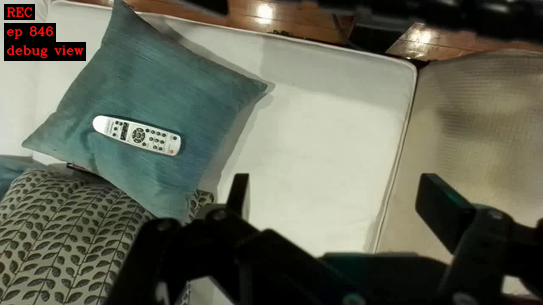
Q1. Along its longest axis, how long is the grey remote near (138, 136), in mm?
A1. Approx. 170 millimetres

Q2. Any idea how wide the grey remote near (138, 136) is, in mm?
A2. Approx. 45 millimetres

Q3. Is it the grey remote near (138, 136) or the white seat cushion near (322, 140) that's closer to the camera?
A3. The grey remote

